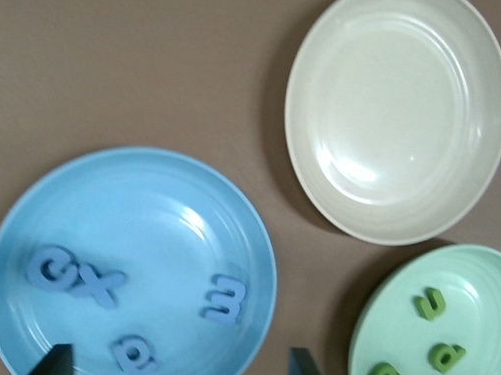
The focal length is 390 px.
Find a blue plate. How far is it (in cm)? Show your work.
Position in the image: (164, 311)
Endpoints: (16, 204), (246, 366)
Size in pixels = sqrt((246 - 16)^2 + (366 - 204)^2) = 281 px
Physical size: about 19.6 cm
Depth = focal length * physical size / size in pixels = 390 * 19.6 / 281 = 27.2 cm
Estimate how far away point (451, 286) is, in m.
0.348
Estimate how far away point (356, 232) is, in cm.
29.5
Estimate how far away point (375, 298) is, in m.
0.310
